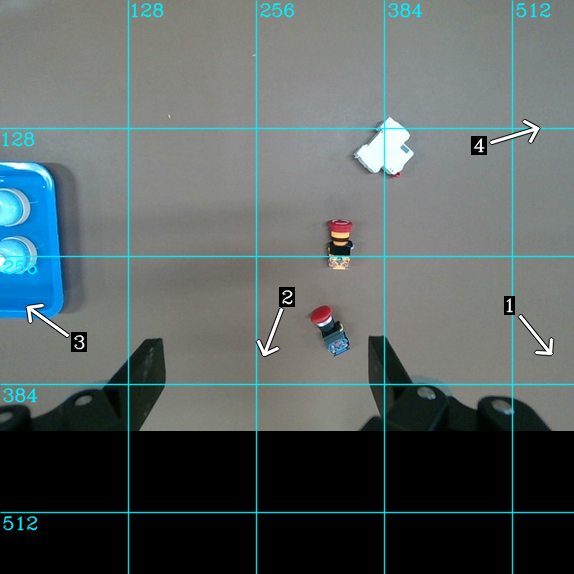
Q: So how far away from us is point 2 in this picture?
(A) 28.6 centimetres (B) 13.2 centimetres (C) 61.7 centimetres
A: C
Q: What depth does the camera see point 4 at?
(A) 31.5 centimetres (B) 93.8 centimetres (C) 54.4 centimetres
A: C
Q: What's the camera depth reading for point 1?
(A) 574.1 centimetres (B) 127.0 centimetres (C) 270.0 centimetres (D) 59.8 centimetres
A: D
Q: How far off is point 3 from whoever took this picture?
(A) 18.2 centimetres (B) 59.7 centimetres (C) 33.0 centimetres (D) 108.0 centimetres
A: B
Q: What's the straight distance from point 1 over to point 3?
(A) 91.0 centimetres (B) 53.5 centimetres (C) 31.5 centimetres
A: A
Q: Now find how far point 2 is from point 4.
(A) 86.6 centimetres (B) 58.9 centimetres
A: B
